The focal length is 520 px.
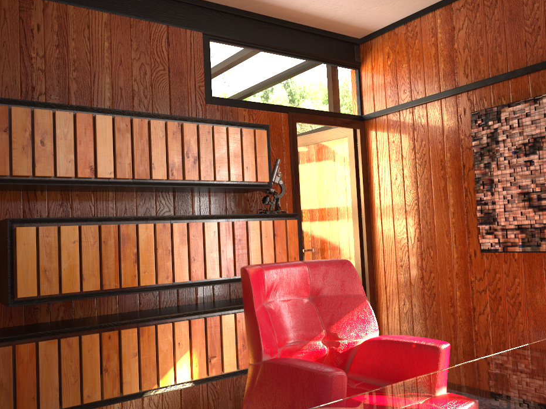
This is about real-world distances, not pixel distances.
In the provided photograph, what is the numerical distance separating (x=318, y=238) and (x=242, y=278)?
2.39 meters

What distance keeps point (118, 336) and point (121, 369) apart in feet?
0.53

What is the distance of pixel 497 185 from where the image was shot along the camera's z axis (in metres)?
3.14

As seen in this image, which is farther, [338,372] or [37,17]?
[37,17]

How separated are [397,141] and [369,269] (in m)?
0.98

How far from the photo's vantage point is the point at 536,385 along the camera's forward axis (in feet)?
4.67

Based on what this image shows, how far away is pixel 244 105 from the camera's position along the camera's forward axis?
136 inches

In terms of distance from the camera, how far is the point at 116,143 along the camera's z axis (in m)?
2.58

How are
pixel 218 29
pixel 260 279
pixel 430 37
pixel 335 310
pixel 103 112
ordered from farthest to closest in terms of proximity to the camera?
pixel 430 37 → pixel 218 29 → pixel 103 112 → pixel 335 310 → pixel 260 279

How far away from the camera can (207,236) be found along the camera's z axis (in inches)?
112

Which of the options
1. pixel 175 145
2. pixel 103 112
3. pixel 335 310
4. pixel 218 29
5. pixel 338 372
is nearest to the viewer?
pixel 338 372

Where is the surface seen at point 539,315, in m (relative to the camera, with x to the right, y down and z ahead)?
(1.51, 0.63, 2.99)

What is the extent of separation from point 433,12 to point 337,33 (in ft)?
2.37

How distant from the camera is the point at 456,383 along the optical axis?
146 centimetres

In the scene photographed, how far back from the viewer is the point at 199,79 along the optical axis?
325 cm

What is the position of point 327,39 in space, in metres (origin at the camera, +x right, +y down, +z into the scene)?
(0.41, -1.24, 3.92)

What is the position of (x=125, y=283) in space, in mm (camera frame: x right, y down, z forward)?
(-724, 388, 2555)

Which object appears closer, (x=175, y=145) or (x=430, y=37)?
(x=175, y=145)

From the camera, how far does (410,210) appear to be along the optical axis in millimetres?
3724

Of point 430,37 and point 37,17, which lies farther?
point 430,37

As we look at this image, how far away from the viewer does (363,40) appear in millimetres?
4061

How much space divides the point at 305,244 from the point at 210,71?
177 cm

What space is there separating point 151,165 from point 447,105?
2.00 m
